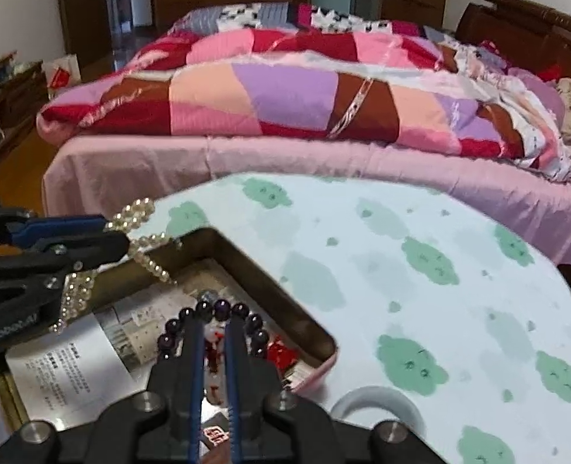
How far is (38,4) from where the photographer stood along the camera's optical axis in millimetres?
1972

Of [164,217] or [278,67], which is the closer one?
[164,217]

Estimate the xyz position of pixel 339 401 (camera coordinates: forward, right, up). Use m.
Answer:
(0.223, 0.041, -0.113)

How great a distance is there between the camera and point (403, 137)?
84.9 centimetres

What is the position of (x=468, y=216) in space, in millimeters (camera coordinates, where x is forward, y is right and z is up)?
(396, 226, 19)

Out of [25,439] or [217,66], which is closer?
[25,439]

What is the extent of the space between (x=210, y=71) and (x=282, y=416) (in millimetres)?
880

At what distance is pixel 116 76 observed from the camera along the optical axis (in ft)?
2.933

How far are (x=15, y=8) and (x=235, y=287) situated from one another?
2.899m

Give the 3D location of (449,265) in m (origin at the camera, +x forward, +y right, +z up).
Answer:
(0.339, 0.169, -0.032)

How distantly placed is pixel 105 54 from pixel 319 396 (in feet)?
13.641

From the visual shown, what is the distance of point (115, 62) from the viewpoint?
309.1 cm

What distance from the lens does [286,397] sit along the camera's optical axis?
0.080 metres

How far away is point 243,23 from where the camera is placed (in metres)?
1.503

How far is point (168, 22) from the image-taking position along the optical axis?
2684 mm

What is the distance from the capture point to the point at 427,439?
211 mm

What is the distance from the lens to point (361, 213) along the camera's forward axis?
387mm

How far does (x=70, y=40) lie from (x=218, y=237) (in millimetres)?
3440

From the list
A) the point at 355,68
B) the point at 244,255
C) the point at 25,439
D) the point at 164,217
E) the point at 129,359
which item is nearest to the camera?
the point at 25,439

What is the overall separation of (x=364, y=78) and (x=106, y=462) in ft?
3.217

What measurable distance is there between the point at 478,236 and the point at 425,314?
14.3cm

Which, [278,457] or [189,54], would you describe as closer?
[278,457]

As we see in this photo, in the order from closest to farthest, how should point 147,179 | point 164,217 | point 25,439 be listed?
point 25,439
point 164,217
point 147,179
